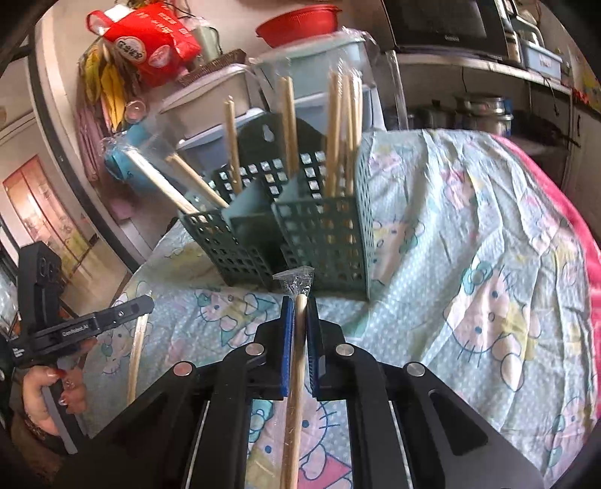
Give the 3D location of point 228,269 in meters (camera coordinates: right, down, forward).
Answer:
(-0.082, 0.026, 0.261)

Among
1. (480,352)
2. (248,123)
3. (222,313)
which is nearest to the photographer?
(480,352)

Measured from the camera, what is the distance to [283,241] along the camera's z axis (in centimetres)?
19.4

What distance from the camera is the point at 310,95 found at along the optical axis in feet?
1.895

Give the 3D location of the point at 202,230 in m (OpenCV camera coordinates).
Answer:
(-0.097, -0.018, 0.220)

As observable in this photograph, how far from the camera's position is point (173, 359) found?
21.3 centimetres

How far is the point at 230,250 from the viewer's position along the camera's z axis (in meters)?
0.230

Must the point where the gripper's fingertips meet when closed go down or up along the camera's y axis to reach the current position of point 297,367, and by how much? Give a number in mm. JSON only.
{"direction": "down", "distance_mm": 21}

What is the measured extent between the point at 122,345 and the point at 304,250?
306 mm

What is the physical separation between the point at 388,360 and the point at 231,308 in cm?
17.4

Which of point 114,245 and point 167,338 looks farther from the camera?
point 114,245

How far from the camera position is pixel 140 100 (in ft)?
2.355

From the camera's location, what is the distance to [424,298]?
0.185m

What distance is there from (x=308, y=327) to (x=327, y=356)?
2.1cm

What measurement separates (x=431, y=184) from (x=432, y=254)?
5.57 inches

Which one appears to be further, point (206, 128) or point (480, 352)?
point (206, 128)

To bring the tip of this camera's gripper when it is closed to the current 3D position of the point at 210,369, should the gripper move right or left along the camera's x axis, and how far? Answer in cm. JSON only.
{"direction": "left", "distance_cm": 3.2}

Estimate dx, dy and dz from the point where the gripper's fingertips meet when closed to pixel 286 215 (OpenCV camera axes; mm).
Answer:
(-10, -60, 41)

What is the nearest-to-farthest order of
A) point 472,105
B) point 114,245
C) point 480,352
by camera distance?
point 480,352
point 472,105
point 114,245

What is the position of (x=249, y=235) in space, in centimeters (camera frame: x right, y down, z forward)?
(-4.4, -1.1, 20.3)

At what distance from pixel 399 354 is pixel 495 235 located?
181 mm

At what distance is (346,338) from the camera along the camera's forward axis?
0.185 metres

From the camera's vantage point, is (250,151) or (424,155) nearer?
(250,151)

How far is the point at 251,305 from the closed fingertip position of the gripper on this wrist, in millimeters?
128

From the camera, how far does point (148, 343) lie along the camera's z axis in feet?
0.790

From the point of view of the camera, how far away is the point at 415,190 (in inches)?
11.77

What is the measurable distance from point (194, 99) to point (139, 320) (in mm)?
691
